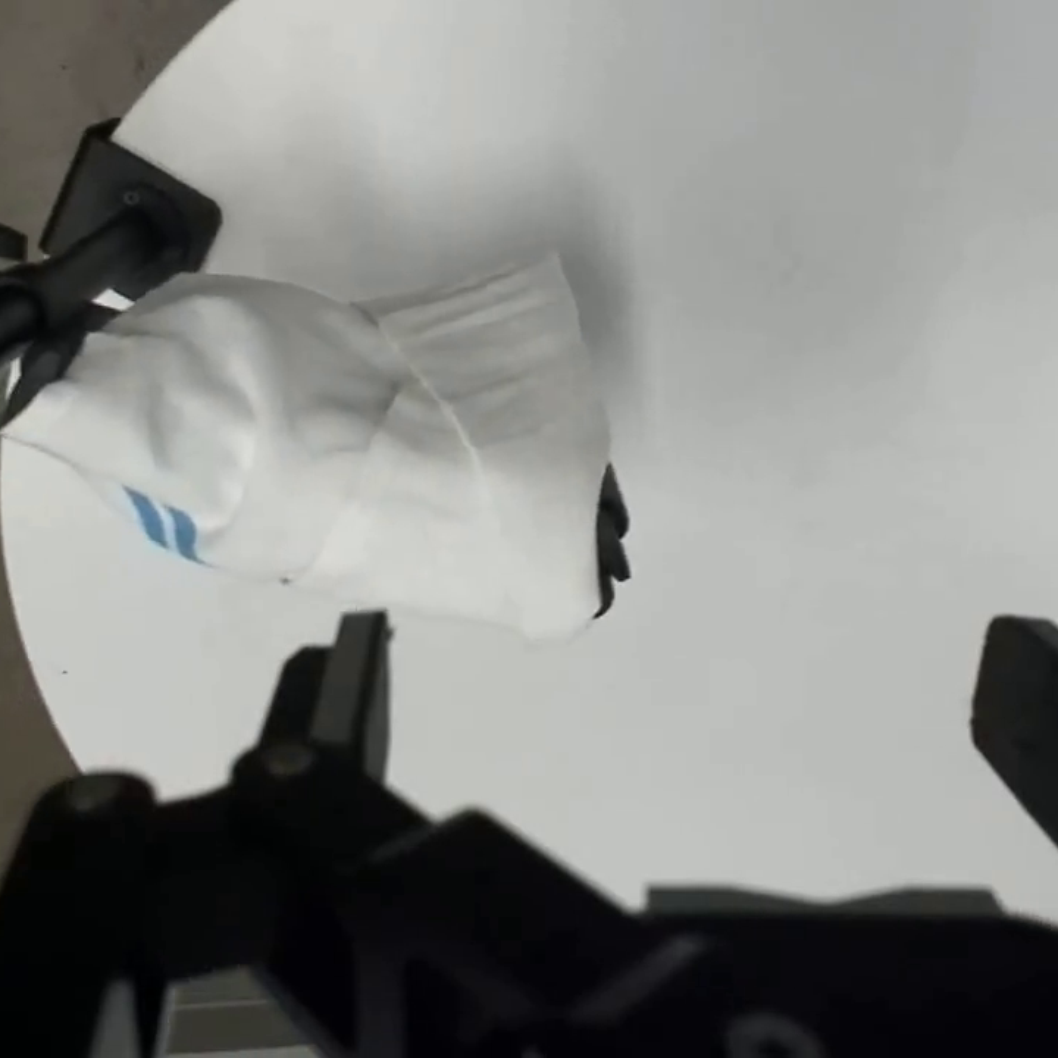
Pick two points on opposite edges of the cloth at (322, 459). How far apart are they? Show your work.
Actual size ≈ 20.5 cm
Edges: (78, 473), (608, 443)
Size in pixels = sqrt((608 - 78)^2 + (473 - 443)^2) = 531 px
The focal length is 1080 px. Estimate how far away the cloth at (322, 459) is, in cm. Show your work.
Depth = focal length * actual size / size in pixels = 1080 * 20.5 / 531 = 41.7 cm
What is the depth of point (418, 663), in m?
0.729
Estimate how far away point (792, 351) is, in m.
0.629
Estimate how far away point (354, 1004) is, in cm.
10.4
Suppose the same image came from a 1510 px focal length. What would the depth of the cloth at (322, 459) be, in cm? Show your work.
Depth = focal length * actual size / size in pixels = 1510 * 20.5 / 531 = 58.3 cm
